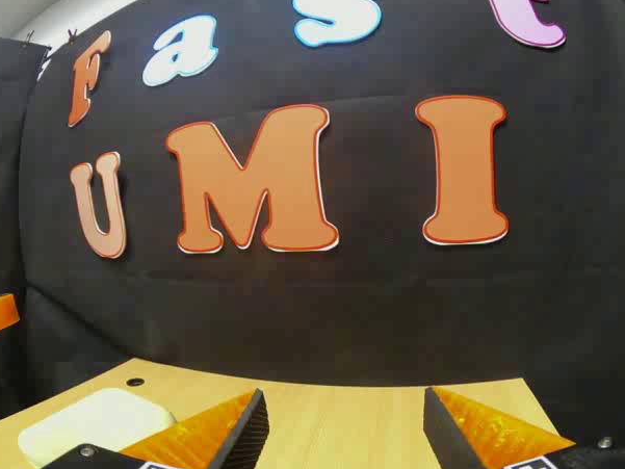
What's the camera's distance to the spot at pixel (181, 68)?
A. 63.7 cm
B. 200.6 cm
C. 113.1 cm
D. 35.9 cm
A.

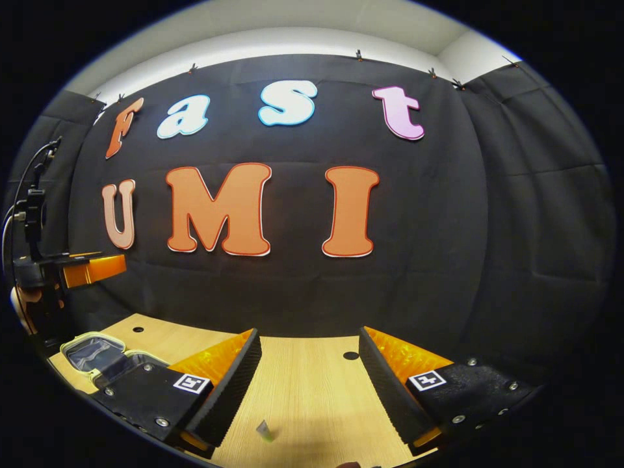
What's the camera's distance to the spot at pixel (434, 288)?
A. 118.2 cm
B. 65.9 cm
B.

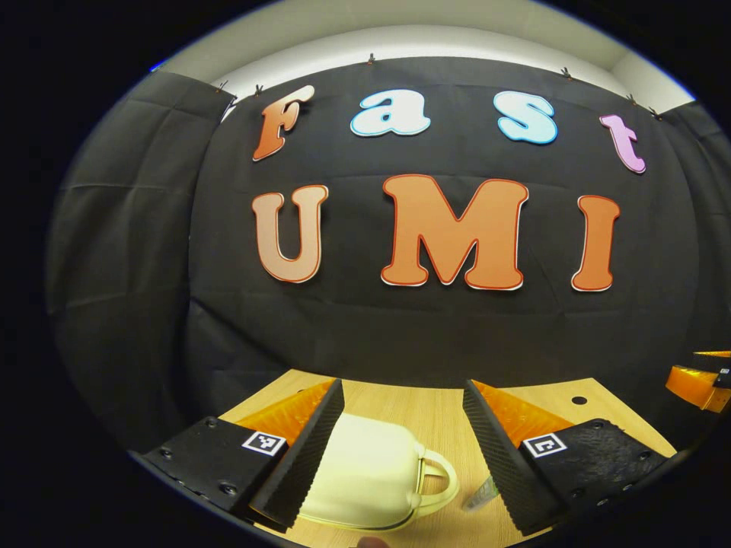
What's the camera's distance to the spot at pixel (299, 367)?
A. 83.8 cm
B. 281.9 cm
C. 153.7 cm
A.

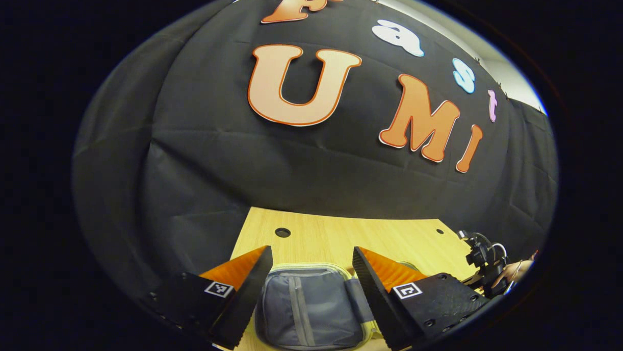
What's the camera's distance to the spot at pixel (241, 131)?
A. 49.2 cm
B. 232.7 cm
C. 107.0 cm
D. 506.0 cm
A.

